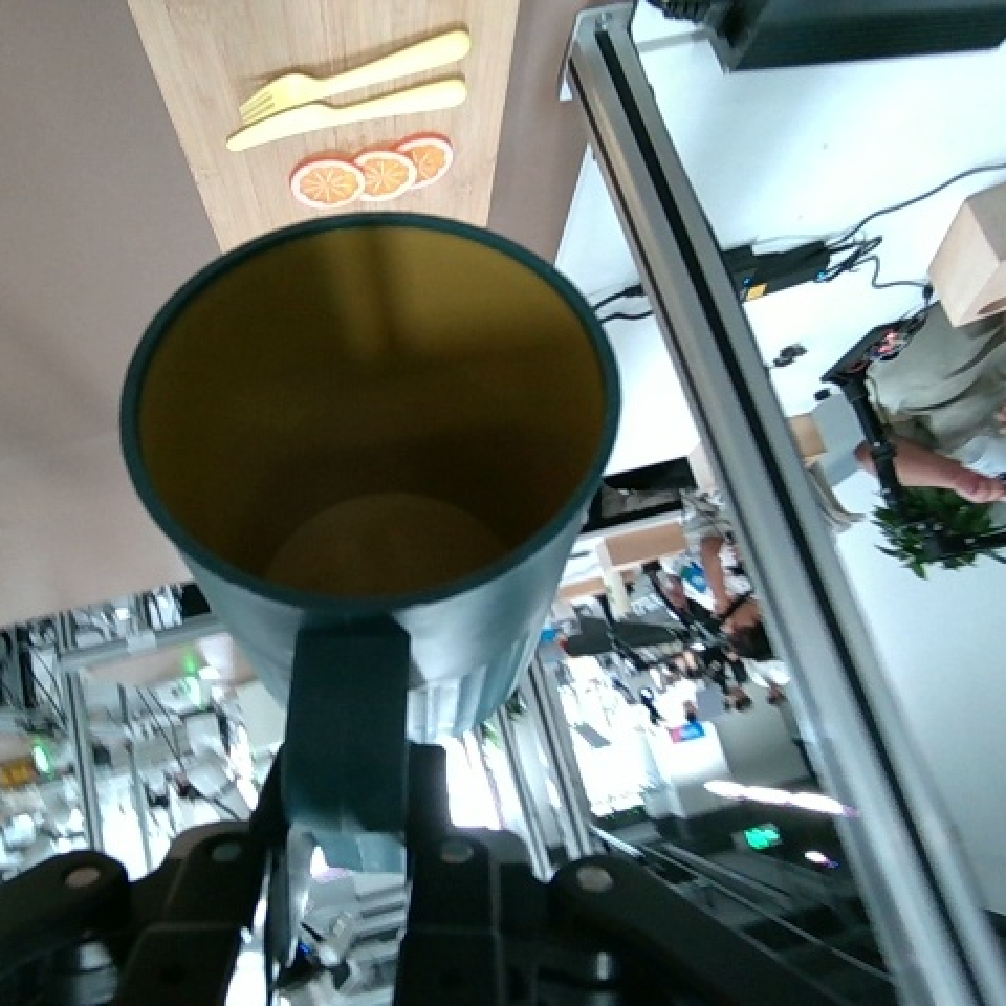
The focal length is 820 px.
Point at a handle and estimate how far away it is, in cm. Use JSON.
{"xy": [449, 47], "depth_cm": 53.4}
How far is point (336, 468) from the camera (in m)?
0.207
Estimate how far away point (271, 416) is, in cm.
18.0
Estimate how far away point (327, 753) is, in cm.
11.4
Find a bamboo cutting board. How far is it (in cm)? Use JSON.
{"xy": [210, 51], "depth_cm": 50.0}
